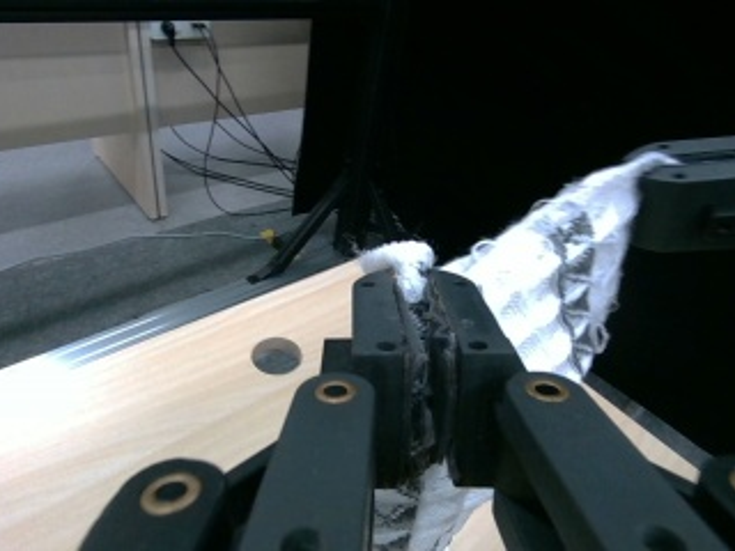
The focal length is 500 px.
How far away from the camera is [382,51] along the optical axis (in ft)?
4.006

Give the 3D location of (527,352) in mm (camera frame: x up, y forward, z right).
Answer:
(-19, 125, 40)

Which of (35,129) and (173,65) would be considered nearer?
(35,129)

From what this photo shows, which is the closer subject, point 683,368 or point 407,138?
point 683,368

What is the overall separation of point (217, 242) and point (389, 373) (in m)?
1.618

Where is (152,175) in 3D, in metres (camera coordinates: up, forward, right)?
(0.313, 1.563, -0.673)

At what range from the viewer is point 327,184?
1530mm

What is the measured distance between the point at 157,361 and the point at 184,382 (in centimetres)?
3.8

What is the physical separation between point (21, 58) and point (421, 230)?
109.3 centimetres

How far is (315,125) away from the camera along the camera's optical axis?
4.584 feet

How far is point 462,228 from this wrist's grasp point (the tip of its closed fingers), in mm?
1226

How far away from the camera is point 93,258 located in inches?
57.76

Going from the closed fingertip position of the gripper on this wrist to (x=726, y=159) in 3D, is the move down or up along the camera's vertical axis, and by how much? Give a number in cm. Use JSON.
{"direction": "up", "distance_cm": 3.9}

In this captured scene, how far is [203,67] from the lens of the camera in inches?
57.32

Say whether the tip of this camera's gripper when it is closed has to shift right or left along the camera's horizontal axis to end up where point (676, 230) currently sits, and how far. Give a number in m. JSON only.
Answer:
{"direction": "right", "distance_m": 0.075}

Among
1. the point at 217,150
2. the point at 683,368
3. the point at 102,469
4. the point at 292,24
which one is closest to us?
the point at 102,469

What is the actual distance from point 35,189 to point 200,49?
31.07 inches

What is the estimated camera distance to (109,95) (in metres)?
1.365

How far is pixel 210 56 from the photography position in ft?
4.739

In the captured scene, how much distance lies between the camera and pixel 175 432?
0.412m

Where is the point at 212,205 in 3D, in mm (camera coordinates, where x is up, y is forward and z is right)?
(248, 1770, -549)

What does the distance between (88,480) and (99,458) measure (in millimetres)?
19

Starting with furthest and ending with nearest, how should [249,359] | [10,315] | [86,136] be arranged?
[86,136]
[10,315]
[249,359]

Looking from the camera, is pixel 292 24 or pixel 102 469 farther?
pixel 292 24

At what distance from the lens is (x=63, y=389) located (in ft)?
1.402

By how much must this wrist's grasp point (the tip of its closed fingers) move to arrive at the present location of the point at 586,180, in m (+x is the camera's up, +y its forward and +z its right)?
(0.035, 0.028, 0.052)

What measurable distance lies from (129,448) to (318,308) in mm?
234
